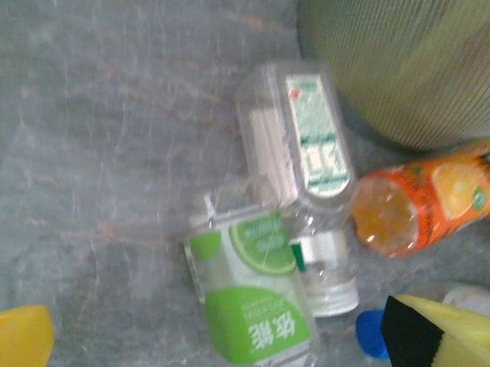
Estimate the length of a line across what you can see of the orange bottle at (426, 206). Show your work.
True span: about 5.7 cm
Edges: (415, 162), (436, 241)
Span in the image = sqrt((436 - 415)^2 + (241 - 162)^2) = 82 px
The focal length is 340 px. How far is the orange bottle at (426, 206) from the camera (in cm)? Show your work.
Distance from the camera = focal length * true span / span in the image = 340 * 5.7 / 82 = 23.6 cm
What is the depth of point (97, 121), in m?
0.231
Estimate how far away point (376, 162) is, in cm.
29.0
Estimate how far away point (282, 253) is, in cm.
18.8
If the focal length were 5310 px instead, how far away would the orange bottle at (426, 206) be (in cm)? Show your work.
Distance from the camera = focal length * true span / span in the image = 5310 * 5.7 / 82 = 369.1 cm
